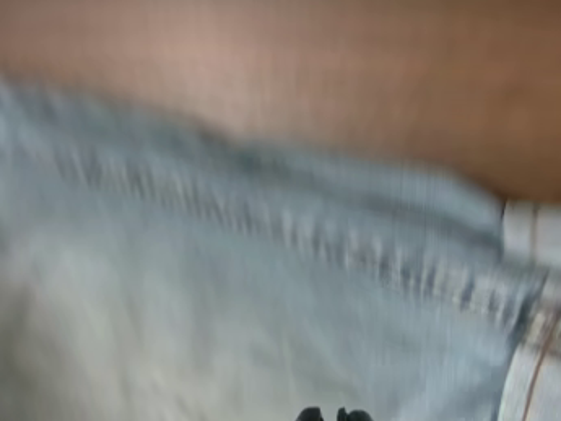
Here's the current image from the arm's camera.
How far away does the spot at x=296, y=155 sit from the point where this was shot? 18.5 cm
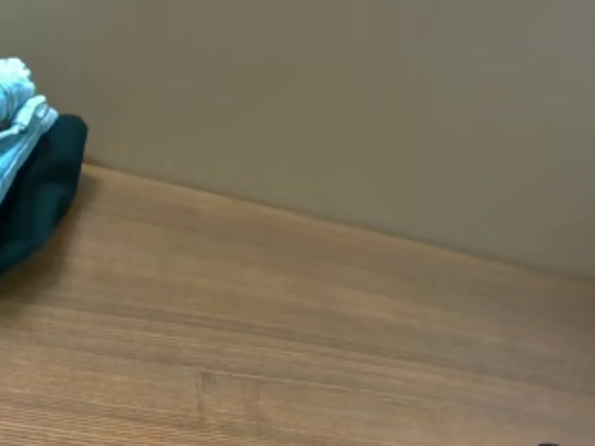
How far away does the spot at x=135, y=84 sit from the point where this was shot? 56.4 cm
